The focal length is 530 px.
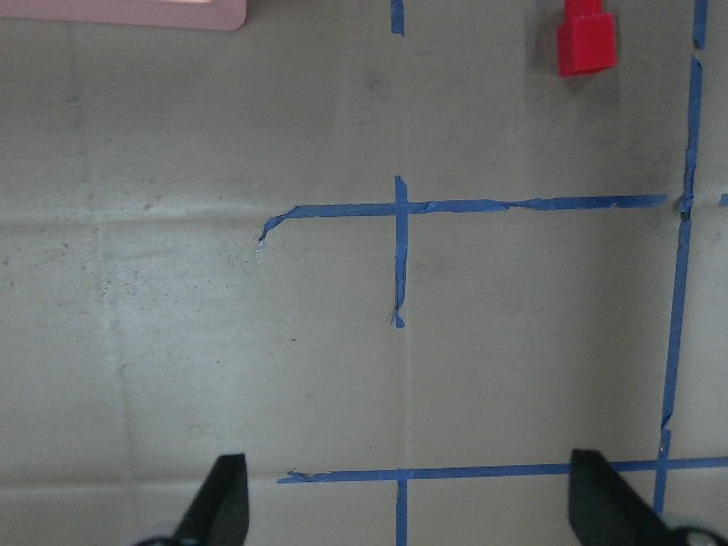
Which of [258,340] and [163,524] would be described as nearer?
[258,340]

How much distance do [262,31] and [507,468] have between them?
428 mm

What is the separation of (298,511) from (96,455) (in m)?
0.189

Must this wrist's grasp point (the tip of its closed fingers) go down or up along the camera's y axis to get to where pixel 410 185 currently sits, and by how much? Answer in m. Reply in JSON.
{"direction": "up", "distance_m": 0.129}

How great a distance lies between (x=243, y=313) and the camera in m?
0.451

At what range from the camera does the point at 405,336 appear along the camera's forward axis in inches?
18.02

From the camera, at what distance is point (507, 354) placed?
0.463m

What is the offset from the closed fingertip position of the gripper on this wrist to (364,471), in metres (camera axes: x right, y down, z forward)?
(-0.013, 0.123, 0.322)

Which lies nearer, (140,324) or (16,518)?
(140,324)

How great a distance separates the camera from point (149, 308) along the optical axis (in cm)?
44.9

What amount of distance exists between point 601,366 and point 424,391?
15.7cm

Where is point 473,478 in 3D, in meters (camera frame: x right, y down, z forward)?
(0.098, 0.188, 0.485)

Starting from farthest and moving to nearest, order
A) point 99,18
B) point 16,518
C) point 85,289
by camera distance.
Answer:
point 16,518 → point 85,289 → point 99,18

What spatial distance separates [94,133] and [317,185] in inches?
7.14

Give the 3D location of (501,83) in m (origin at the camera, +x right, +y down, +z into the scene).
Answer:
(0.107, -0.150, 0.419)

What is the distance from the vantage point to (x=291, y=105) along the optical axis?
41.9cm

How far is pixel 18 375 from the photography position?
457 mm

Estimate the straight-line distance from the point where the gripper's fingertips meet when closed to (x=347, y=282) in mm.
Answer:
293

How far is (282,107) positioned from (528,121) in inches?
7.75

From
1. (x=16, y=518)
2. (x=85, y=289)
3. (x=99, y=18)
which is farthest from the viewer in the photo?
(x=16, y=518)

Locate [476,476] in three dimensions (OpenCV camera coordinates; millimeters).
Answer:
(100, 186, 485)

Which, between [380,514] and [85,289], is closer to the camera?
[85,289]

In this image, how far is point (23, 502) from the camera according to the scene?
481 millimetres

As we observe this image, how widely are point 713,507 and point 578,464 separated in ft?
1.580

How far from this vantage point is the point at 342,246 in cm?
44.2

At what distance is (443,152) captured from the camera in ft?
1.407

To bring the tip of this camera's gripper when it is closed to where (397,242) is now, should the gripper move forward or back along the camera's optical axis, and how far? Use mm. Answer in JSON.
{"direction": "forward", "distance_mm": 282}
